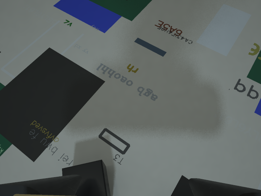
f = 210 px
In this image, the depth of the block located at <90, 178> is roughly 0.148 meters.
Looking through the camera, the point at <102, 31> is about 0.256 meters away.
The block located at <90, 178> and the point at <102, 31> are 0.176 meters apart.
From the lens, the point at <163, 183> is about 0.174 meters away.
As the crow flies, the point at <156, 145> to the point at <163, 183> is 0.033 meters.
